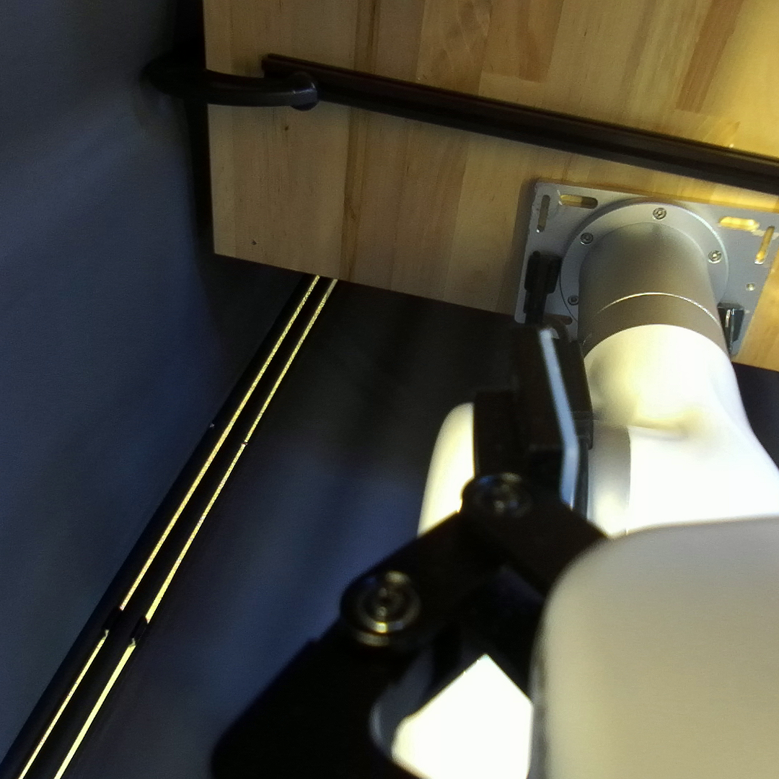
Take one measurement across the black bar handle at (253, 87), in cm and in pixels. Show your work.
Actual size ≈ 11.9 cm
Opposite edges: (143, 72), (317, 96)
Apparent size = sqrt((317 - 143)^2 + (96 - 72)^2) = 176 px
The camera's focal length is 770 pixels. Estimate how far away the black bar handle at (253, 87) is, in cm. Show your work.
Depth = focal length * actual size / apparent size = 770 * 11.9 / 176 = 52.1 cm
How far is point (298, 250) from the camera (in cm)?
62.6
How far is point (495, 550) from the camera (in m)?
0.098
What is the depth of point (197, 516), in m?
0.745
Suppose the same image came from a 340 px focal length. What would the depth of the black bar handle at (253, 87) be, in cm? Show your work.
Depth = focal length * actual size / apparent size = 340 * 11.9 / 176 = 23.0 cm
